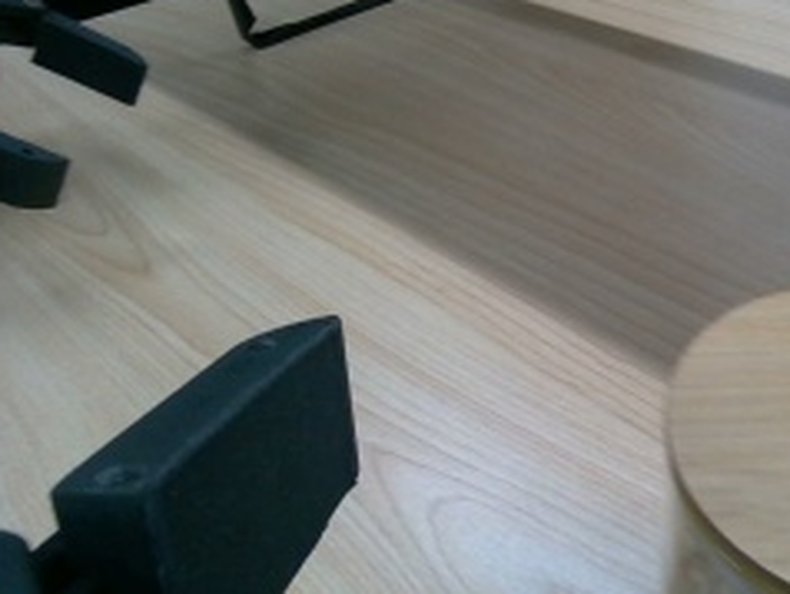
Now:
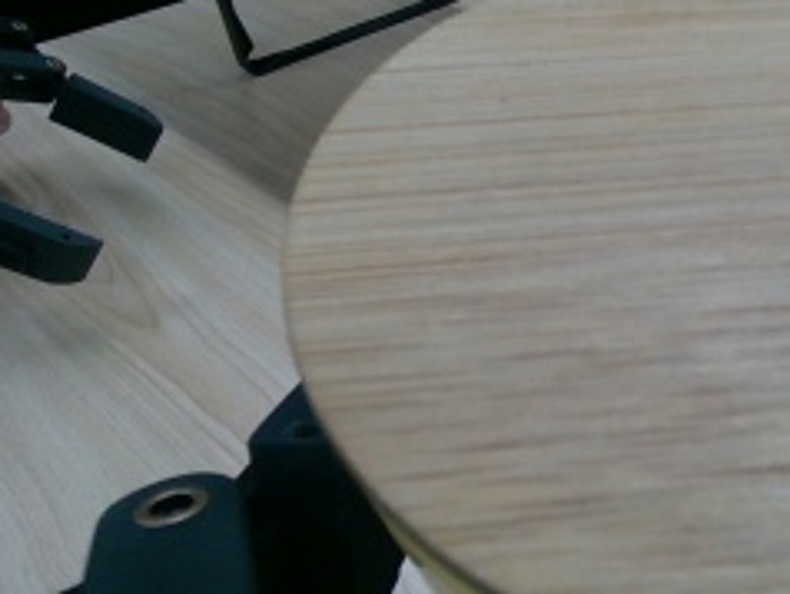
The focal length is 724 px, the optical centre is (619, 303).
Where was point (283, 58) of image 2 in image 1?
[285, 31]
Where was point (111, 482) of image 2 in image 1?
[94, 416]
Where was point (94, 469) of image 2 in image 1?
[77, 404]
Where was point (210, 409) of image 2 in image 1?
[197, 345]
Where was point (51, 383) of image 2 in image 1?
[39, 326]
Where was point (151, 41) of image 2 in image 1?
[157, 24]
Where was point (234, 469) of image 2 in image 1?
hidden
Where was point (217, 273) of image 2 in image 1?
[212, 222]
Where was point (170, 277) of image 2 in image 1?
[165, 227]
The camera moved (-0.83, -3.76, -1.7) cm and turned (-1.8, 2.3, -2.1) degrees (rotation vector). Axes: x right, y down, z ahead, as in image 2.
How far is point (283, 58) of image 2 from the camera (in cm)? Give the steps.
In image 1: (285, 31)
Lens distortion: small
Corrected for the turn = (285, 31) rotated by (1.8, -2.3, 2.1) degrees = (256, -14)
Shift in y = -14 − 58 = -72 px
Pixels from centre = -14 − 303 = -317 px
Depth = (focal length × move down − pixels from centre × move ahead) / shift = (724 × (-3.76) − (-317) × (-1.7)) / (-72) = (-2722.24 − 538.9) / (-72) = -3261.14 / (-72) = 45.3 cm
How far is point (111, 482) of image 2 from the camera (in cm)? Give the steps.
In image 1: (94, 416)
Lens distortion: small
Corrected for the turn = (94, 416) rotated by (1.8, -2.3, 2.1) degrees = (47, 376)
Shift in y = 376 − 482 = -106 px
Pixels from centre = 376 − 303 = 73 px
Depth = (focal length × move down − pixels from centre × move ahead) / shift = (724 × (-3.76) − 73 × (-1.7)) / (-106) = (-2722.24 − (-124.1)) / (-106) = -2598.14 / (-106) = 24.5 cm
